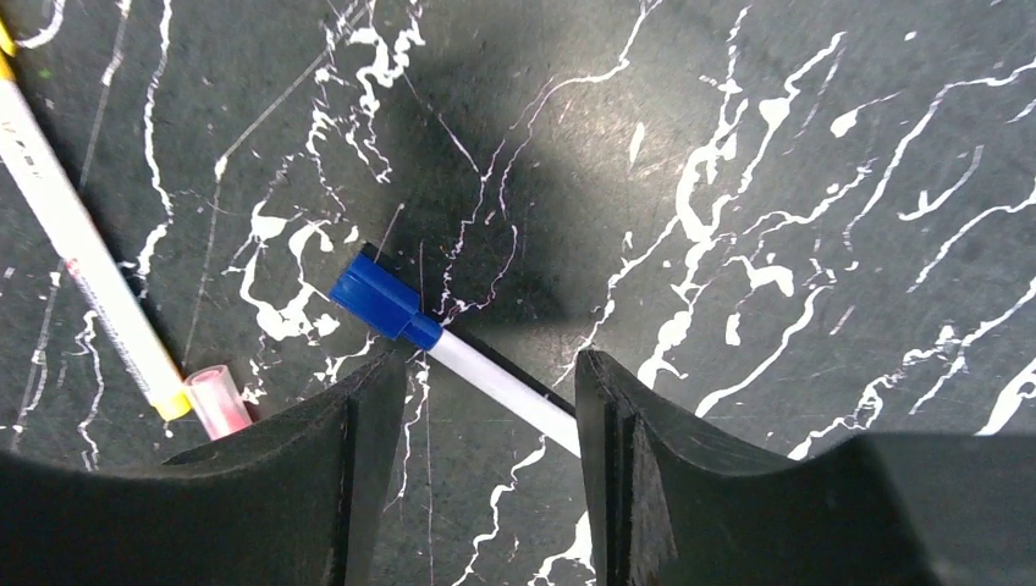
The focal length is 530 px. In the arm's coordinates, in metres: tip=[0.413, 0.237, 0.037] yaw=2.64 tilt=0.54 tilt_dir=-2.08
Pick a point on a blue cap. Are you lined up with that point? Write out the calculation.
Blue cap: pixel (372, 293)
Where the gripper would land: (490, 333)
Offset right in the image: about -0.032 m
Offset up in the image: about 0.018 m
Image right, in the arm's axes = (cos(yaw), sin(yaw)) = (cos(2.64), sin(2.64)) = (-0.877, 0.481)
Image up, in the arm's axes = (-sin(yaw), cos(yaw)) = (-0.481, -0.877)
Move = offset right * image right + offset up * image up = -0.032 * (-0.877, 0.481) + 0.018 * (-0.481, -0.877) = (0.019, -0.031) m
Target = tip + move = (0.413, 0.237) + (0.019, -0.031) = (0.432, 0.206) m
Distance to move = sqrt(0.019^2 + (-0.031)^2) = 0.036 m
Lined up (within 0.02 m)? 0.036 >= 0.02, so no
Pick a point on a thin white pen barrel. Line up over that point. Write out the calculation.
Thin white pen barrel: pixel (27, 153)
Where the gripper would land: (490, 333)
Offset right in the image: about -0.116 m
Offset up in the image: about 0.056 m
Image right, in the arm's axes = (cos(yaw), sin(yaw)) = (cos(2.64), sin(2.64)) = (-0.877, 0.481)
Image up, in the arm's axes = (-sin(yaw), cos(yaw)) = (-0.481, -0.877)
Move = offset right * image right + offset up * image up = -0.116 * (-0.877, 0.481) + 0.056 * (-0.481, -0.877) = (0.075, -0.105) m
Target = tip + move = (0.413, 0.237) + (0.075, -0.105) = (0.488, 0.132) m
Distance to move = sqrt(0.075^2 + (-0.105)^2) = 0.129 m
Lined up already (within 0.02 m)? 0.129 >= 0.02, so no
